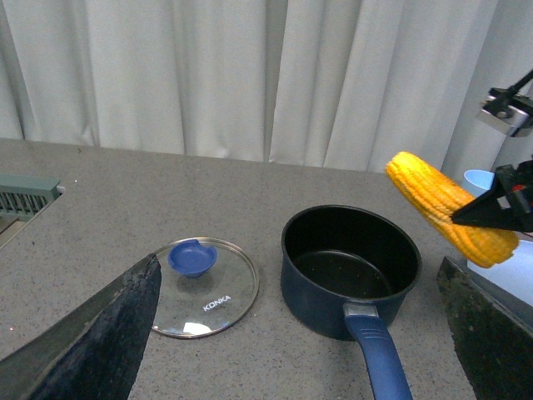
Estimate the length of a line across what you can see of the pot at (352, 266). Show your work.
Actual span ≈ 13.5 cm
Opposite edges: (283, 297), (399, 305)
Span in pixels = √((399 − 283)² + (305 − 297)²) = 116 px
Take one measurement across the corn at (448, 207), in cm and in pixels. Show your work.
Actual span ≈ 14.7 cm
Opposite edges: (393, 158), (505, 259)
Span in pixels = √((505 − 393)² + (259 − 158)²) = 151 px
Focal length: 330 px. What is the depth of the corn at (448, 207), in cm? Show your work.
Distance from the camera = focal length × actual span / span in pixels = 330 × 14.7 / 151 = 32.1 cm
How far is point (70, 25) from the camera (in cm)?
64.3
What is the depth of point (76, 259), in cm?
47.2
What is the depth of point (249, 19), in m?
0.59
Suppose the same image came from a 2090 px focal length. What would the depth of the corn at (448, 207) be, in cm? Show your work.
Distance from the camera = focal length × actual span / span in pixels = 2090 × 14.7 / 151 = 203.5 cm
